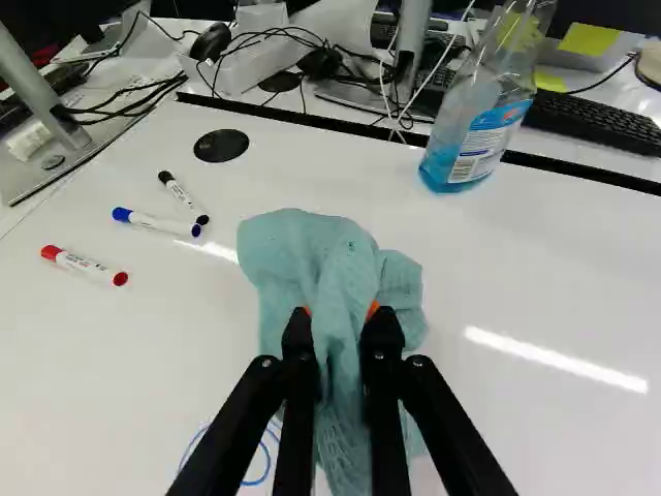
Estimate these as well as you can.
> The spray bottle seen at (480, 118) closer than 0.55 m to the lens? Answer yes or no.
Yes
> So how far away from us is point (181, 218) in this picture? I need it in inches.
Roughly 13 in
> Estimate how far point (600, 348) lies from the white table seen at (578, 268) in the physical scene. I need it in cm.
Roughly 10 cm
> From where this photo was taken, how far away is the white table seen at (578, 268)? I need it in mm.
Roughly 288 mm
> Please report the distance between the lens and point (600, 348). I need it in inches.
Roughly 9 in
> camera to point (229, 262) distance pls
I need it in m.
Roughly 0.29 m
